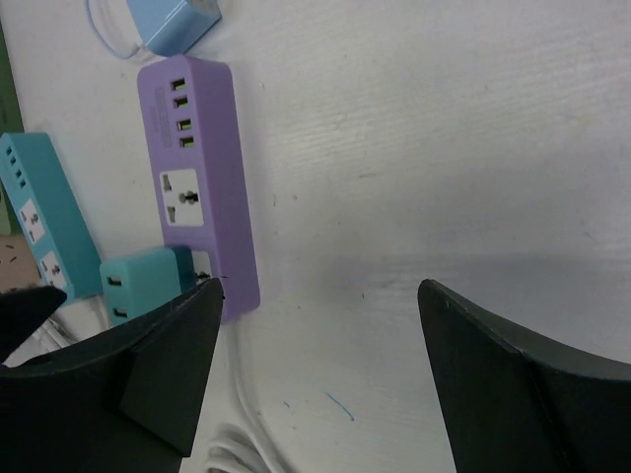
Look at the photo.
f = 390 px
right or left: gripper position relative to the plug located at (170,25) in the photo? -> Right
The camera is staying still. Which way should the purple power strip move so it's centred from side to side in the photo? -> Right
Would the fingertips go beyond being level with the plug if the gripper moved 3 inches the way it points? Return a boolean. -> False
